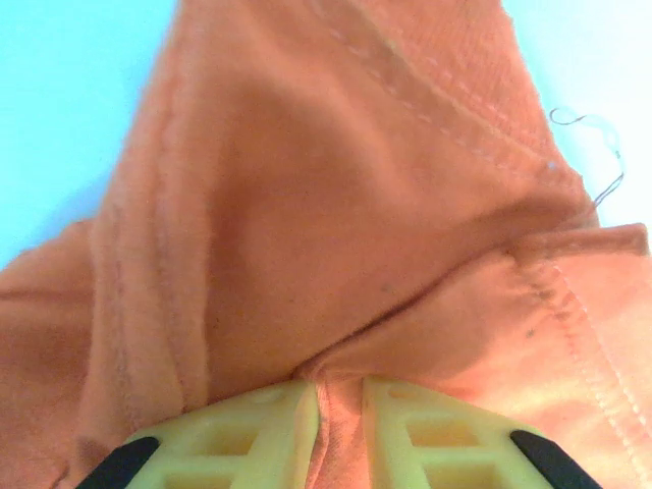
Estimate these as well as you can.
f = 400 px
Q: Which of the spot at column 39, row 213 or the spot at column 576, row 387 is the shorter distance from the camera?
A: spot at column 39, row 213
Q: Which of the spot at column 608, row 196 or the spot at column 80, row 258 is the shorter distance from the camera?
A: spot at column 80, row 258
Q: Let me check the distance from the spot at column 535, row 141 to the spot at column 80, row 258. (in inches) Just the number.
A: 4
